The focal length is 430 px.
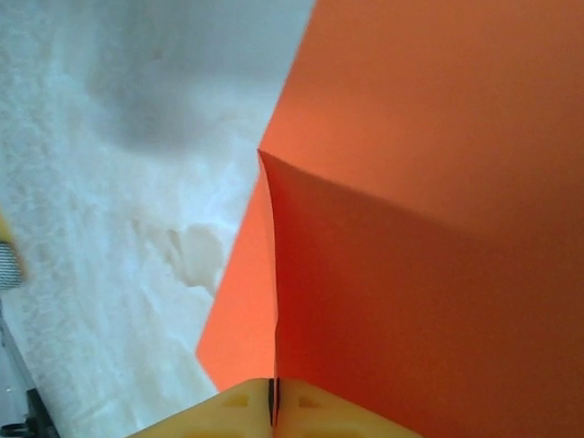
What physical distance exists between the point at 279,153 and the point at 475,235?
56 mm

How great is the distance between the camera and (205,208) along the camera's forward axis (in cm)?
14.9

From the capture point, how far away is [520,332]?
3.02 inches

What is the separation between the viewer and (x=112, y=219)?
216mm

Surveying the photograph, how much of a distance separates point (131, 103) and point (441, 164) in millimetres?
143

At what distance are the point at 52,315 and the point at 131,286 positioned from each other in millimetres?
194

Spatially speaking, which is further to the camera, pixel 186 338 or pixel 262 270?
pixel 186 338

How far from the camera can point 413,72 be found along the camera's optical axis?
3.40 inches

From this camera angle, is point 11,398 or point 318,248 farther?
point 11,398

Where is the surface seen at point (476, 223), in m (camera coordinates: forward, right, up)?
(0.080, 0.034, -0.001)

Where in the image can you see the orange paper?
(448, 192)

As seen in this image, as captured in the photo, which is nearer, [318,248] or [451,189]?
[451,189]

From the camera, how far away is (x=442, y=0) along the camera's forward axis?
0.264 feet

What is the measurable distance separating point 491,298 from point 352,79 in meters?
0.054

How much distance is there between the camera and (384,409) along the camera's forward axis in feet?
0.325

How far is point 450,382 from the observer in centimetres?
8.7

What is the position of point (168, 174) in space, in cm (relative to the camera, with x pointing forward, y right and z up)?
(16.5, -4.8, 1.7)

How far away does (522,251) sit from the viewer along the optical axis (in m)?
0.075
